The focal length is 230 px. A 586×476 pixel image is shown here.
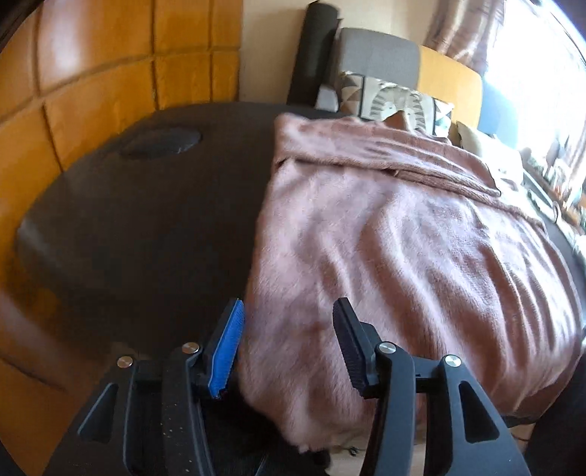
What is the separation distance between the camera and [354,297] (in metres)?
0.132

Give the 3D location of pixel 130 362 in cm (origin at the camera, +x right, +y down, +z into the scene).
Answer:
(-6.1, 4.6, 6.1)

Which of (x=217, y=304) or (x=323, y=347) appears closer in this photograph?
(x=323, y=347)

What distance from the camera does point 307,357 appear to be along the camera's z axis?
4.20 inches

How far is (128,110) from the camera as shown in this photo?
1.352ft

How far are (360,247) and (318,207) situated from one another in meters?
0.050

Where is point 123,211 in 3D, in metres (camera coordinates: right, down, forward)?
(-0.167, -0.028, 0.184)

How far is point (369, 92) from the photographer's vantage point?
0.723 meters

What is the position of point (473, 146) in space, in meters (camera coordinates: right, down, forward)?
(0.791, -0.406, 0.722)

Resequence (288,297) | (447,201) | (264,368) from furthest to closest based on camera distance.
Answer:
(447,201), (288,297), (264,368)

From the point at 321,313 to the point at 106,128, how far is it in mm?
587

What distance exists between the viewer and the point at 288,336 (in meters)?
0.114

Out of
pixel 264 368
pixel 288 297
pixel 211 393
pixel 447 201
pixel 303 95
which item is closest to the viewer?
pixel 211 393

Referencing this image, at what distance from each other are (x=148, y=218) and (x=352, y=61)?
39.23 inches

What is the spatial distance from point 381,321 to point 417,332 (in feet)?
0.077

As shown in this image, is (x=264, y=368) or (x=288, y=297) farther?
(x=288, y=297)

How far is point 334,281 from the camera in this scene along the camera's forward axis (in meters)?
0.136

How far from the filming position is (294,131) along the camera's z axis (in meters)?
0.281

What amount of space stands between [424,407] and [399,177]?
0.240m

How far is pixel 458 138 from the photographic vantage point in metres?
0.783

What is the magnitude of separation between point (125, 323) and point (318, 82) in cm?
109.9

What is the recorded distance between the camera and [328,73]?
2.765 feet
